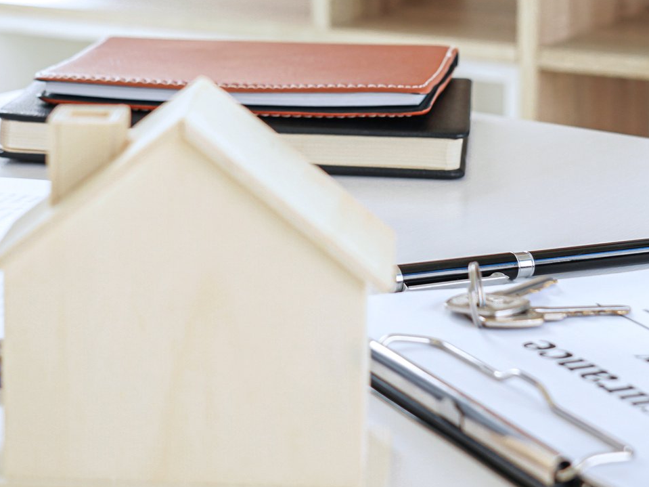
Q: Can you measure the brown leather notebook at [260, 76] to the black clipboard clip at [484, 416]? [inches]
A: 13.8in
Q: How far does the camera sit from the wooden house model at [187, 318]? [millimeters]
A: 640mm
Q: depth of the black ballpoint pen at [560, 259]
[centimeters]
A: 79.3cm
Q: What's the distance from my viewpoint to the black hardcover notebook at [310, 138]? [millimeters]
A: 974mm
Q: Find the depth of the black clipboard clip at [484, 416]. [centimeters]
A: 67.9cm
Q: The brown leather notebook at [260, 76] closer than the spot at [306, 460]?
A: nope
